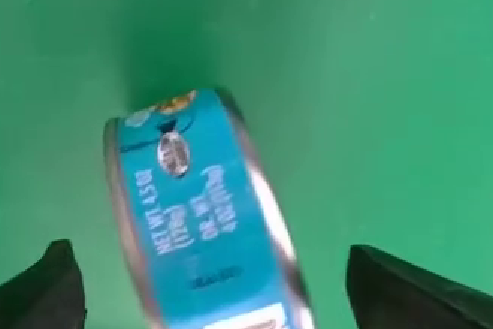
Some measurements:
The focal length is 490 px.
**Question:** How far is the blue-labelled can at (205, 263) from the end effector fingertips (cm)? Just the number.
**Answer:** 1.0

